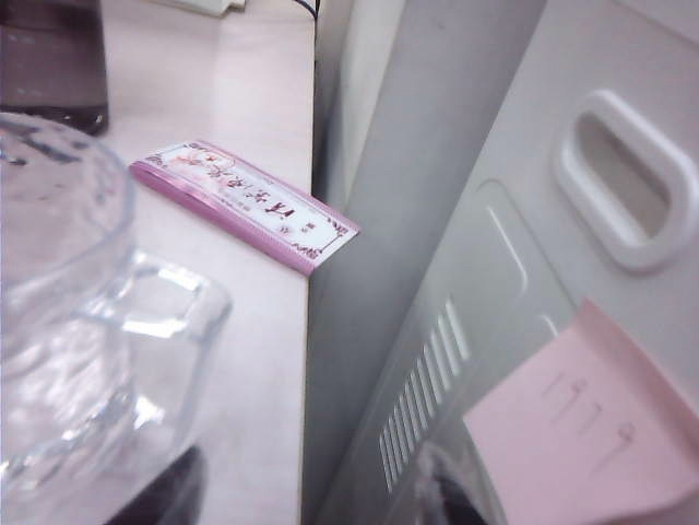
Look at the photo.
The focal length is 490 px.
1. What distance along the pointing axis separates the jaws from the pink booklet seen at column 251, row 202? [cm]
21.0cm
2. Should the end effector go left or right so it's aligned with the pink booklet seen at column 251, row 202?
left
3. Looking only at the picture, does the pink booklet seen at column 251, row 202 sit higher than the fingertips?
yes
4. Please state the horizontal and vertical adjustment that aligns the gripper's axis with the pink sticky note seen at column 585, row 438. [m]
right 0.087m and down 0.056m
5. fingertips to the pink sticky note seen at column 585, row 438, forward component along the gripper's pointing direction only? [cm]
5.7cm
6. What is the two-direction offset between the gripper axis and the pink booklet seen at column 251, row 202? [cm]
left 5.6cm and down 3.2cm
